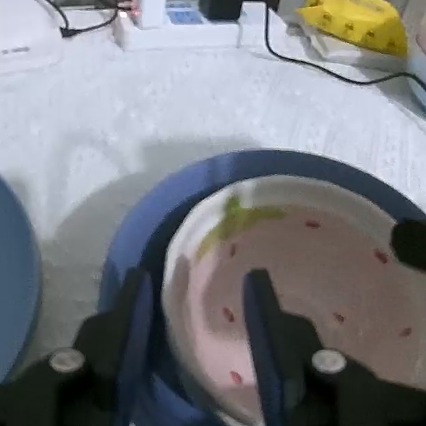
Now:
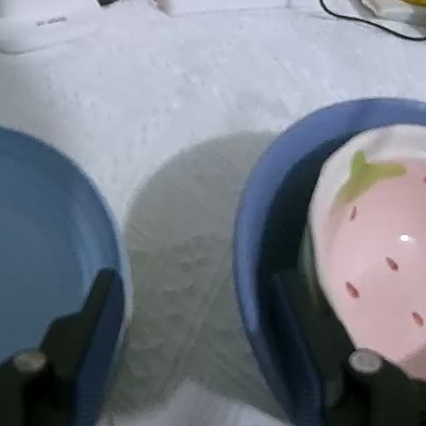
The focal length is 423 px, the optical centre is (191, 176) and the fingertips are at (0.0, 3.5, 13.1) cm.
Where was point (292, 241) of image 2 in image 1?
[159, 274]
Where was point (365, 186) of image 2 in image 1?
[243, 227]
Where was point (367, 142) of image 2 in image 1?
[242, 189]
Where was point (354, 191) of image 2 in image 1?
[230, 231]
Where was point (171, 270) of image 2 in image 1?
[83, 284]
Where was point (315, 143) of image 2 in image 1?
[198, 188]
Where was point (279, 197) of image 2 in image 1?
[156, 234]
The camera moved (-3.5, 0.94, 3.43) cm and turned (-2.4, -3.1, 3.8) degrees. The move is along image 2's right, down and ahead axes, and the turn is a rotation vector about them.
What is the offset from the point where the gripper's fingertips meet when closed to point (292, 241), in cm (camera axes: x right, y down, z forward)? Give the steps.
Match in image 1: (159, 274)
Lens distortion: small
Without the rotation = (159, 274) rotated by (2.4, 3.1, -3.8) degrees = (188, 256)
Disparity in x = 188 - 292 = -104 px
Pixels from centre = 188 - 191 = -3 px
Depth = (focal length * move right - pixels from centre * move ahead) / disparity = (423 * (-3.5) - (-3) * 3.43) / (-104) = (-1480.5 - (-10.29)) / (-104) = -1470.21 / (-104) = 14.1 cm
Right of the camera = (x - centre x) * depth / focal length = (292 - 191) * 14.1 / 423 = 3.4 cm
Down from the camera = (y - centre y) * depth / focal length = (241 - 176) * 14.1 / 423 = 2.2 cm
From the fingertips = (right, down, depth) - fingertips = (3.4, 2.2, 14.1) - (0.0, 3.5, 13.1) = (3.4, -1.3, 1.0) cm
Is that point where the fingertips would close? maybe
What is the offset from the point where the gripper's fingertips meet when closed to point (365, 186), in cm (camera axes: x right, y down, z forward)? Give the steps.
Match in image 1: (243, 227)
Lens distortion: too large to triangulate
Depth ~ 15.9 cm
Right of the camera ~ 7.0 cm
Down from the camera ~ 0.4 cm
From the fingertips = (right, down, depth) - fingertips = (7.0, 0.4, 15.9) - (0.0, 3.5, 13.1) = (7.0, -3.1, 2.8) cm
Is that point where the fingertips would close? no
